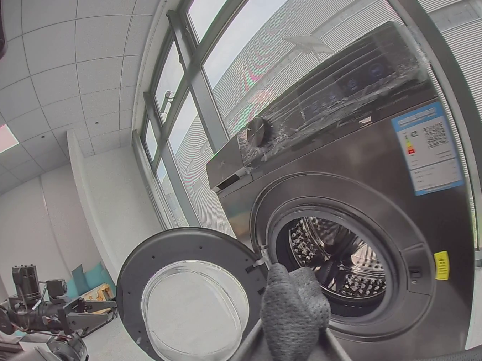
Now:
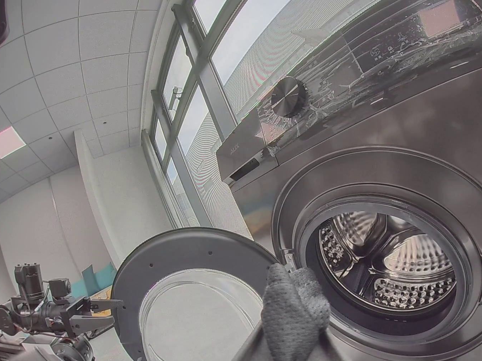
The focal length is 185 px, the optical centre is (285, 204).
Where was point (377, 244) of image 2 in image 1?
[343, 244]
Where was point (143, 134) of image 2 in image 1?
[134, 135]
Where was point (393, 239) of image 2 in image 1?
[355, 241]
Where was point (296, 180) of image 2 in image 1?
[266, 192]
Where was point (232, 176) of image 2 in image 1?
[219, 186]
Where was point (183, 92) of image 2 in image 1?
[174, 97]
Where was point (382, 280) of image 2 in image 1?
[350, 274]
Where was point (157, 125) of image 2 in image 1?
[148, 126]
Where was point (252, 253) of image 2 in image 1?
[234, 248]
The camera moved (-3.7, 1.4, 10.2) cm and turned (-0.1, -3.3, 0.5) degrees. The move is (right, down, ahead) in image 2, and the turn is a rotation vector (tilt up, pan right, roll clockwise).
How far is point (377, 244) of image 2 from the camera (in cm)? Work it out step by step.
Same point in image 1: (343, 244)
Lens distortion: too large to triangulate
Depth ~ 58.1 cm
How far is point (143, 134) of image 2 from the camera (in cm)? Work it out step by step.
Same point in image 1: (134, 135)
Lens distortion: too large to triangulate
Depth ~ 313.8 cm
